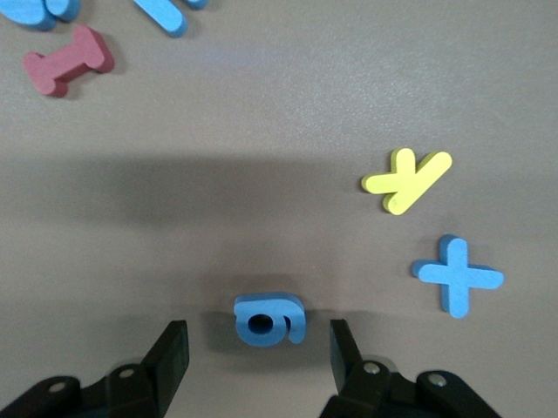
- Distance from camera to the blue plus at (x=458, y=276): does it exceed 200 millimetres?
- No.
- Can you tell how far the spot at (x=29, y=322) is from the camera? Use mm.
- 162 millimetres.
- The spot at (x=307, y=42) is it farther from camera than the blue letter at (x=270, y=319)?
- No.
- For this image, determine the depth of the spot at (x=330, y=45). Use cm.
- 13.7 centimetres.
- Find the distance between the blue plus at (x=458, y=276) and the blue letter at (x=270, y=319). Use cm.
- 8.7 centimetres.
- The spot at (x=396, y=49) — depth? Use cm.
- 13.7 centimetres.
